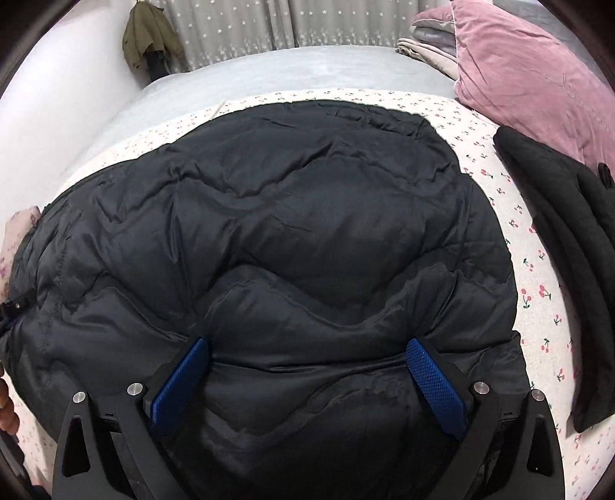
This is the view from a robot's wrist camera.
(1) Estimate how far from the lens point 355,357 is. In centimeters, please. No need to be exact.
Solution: 10 cm
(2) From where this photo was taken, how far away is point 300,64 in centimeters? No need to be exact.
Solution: 52 cm
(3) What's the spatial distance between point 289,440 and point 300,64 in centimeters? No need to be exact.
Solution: 82 cm
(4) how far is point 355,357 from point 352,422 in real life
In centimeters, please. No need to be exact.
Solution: 3 cm
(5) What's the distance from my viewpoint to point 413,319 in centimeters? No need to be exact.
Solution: 10 cm
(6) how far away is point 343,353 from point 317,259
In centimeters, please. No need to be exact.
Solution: 4 cm
